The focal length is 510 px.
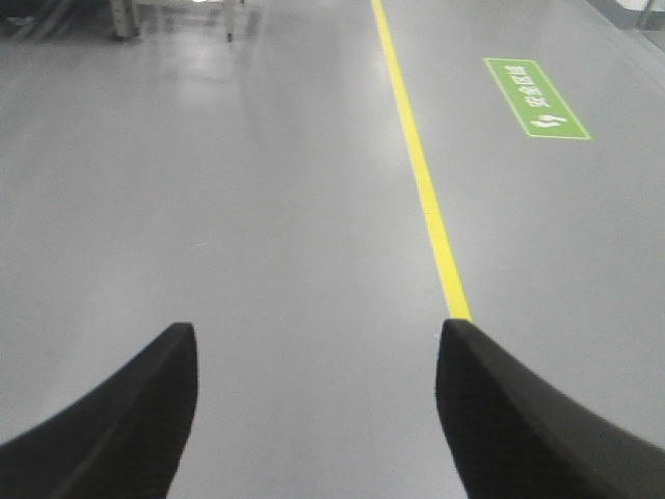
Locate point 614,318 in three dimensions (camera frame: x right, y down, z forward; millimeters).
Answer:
(658, 205, 1156)

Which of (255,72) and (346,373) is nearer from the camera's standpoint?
(346,373)

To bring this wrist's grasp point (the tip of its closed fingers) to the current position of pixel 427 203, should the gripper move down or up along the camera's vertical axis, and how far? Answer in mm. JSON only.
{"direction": "up", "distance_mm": 95}

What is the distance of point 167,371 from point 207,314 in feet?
4.224

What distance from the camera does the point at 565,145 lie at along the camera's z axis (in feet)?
6.937

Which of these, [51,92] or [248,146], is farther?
[51,92]

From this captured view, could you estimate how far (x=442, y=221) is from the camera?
1361mm

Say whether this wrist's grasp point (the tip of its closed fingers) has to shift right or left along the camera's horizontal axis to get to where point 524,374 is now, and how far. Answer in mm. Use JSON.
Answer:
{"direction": "right", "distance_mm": 39}

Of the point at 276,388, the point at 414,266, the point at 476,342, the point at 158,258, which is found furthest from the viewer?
the point at 158,258

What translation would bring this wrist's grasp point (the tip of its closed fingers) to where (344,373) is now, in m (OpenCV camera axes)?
(0.048, 0.261, 0.898)

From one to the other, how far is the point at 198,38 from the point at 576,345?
7.616ft

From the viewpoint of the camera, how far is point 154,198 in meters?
1.685

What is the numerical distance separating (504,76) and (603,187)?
0.911 m

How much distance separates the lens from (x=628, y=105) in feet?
7.959

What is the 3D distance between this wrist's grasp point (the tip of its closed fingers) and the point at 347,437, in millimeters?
909

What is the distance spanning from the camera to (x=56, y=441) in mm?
71

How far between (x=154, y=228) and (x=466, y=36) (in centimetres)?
218.8

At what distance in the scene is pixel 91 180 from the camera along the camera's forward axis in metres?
1.730

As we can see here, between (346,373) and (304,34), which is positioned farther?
(304,34)

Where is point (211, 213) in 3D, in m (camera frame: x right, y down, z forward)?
(-0.348, -0.042, 1.644)

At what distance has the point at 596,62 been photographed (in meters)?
2.788

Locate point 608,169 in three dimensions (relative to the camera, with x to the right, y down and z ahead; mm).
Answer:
(1114, -220, 1999)

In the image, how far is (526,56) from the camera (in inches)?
109.43

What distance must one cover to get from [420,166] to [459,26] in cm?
187.9

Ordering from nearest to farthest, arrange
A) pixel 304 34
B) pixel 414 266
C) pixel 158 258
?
1. pixel 414 266
2. pixel 158 258
3. pixel 304 34

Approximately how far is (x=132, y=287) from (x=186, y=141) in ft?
2.425

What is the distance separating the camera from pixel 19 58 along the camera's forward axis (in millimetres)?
2381
